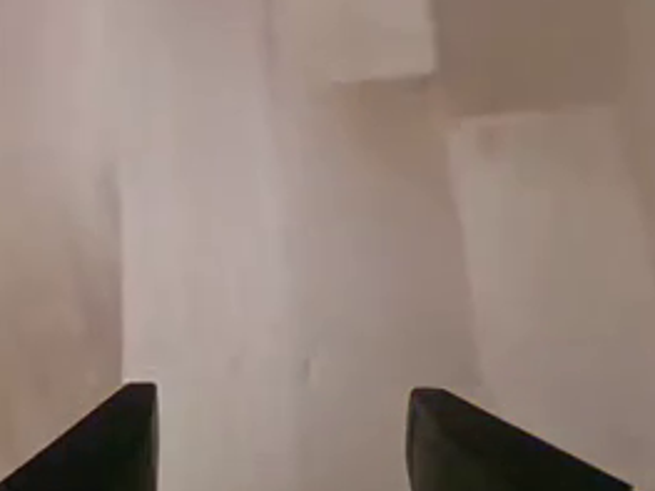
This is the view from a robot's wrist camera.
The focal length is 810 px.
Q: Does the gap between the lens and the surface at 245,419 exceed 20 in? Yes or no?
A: no
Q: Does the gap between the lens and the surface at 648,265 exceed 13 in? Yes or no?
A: no
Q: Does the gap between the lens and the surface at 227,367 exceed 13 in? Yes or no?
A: no
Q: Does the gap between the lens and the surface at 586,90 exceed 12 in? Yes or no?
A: no
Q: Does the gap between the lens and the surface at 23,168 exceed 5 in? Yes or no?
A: yes
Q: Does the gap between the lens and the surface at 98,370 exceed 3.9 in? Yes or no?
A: yes
